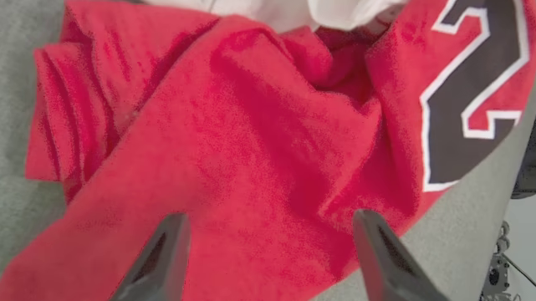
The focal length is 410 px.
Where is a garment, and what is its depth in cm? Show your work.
Position in the image: (216, 119)
Opposite edges: (79, 1), (316, 294)
Size in pixels = sqrt((316 - 79)**2 + (294 - 1)**2) = 377 px
Real size ~ 13.5 cm
Depth = focal length * real size / size in pixels = 410 * 13.5 / 377 = 14.7 cm
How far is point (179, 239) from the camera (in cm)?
9.1
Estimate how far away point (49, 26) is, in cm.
14.5
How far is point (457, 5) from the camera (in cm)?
16.2
